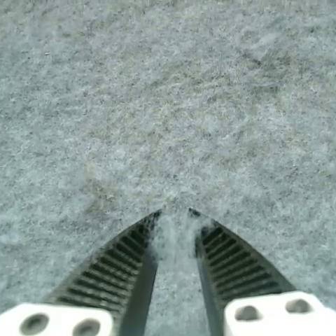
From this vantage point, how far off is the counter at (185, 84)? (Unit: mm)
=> 194 millimetres.
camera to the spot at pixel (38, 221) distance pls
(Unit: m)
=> 0.17 metres.
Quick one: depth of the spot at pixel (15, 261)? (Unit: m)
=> 0.17 metres.
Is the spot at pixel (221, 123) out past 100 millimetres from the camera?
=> Yes.
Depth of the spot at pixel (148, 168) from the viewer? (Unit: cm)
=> 18 centimetres.
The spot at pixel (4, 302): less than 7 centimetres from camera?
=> No.
